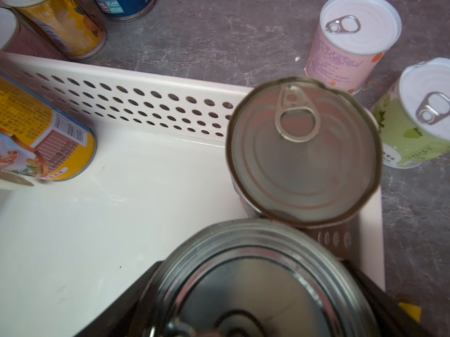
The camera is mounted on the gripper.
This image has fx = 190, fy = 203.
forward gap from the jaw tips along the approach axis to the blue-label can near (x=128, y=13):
266 millimeters
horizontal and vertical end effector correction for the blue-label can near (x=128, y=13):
left 178 millimeters and up 148 millimeters
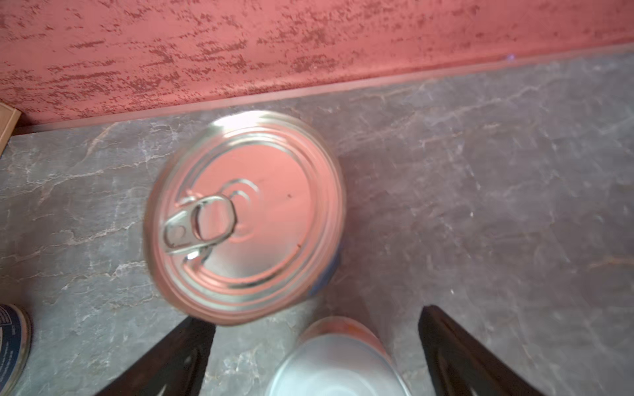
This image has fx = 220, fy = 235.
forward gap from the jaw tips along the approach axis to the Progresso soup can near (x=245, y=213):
17 millimeters
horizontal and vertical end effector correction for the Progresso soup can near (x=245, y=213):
left 29 millimeters and up 40 millimeters
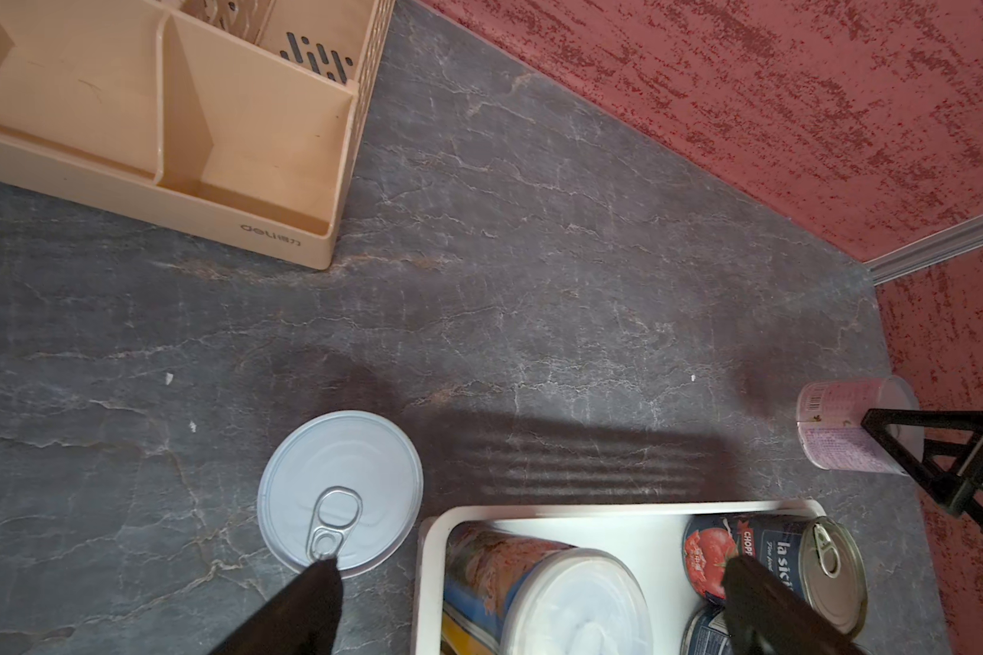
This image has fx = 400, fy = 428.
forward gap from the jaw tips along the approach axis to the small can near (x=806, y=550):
126 millimeters
